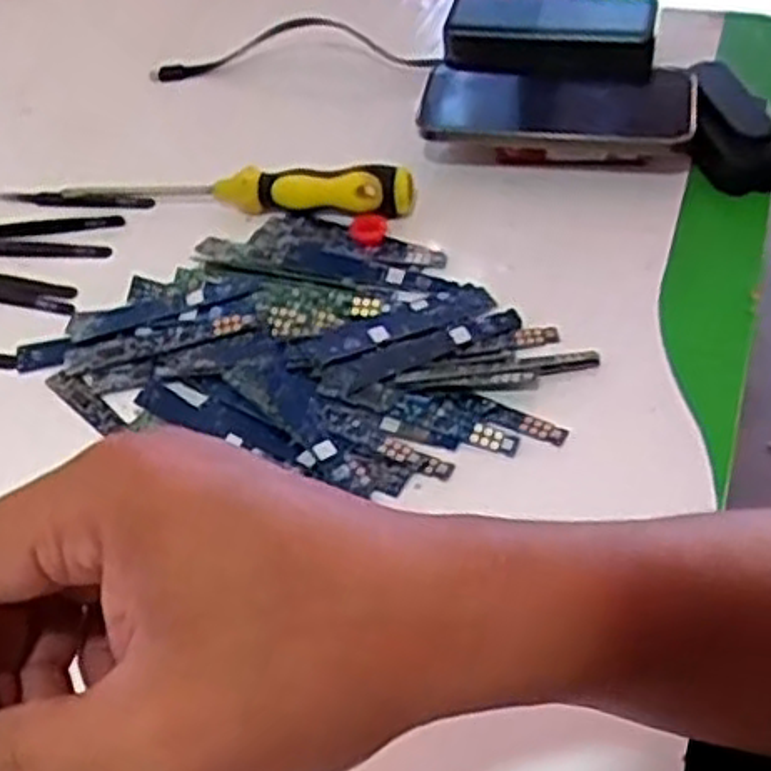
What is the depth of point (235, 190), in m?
0.562
